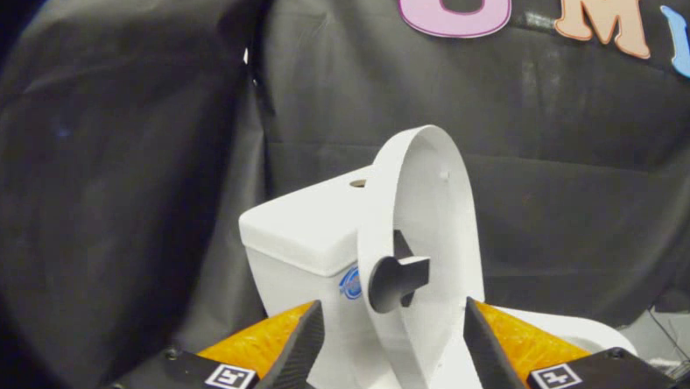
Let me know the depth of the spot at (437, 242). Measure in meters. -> about 0.446 m
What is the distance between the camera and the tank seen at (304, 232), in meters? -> about 0.237 m
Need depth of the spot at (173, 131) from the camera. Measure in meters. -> about 0.418 m
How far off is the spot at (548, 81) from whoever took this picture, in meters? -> about 0.498 m
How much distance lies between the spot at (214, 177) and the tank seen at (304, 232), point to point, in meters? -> about 0.379 m
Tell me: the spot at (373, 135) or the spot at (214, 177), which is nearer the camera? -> the spot at (214, 177)
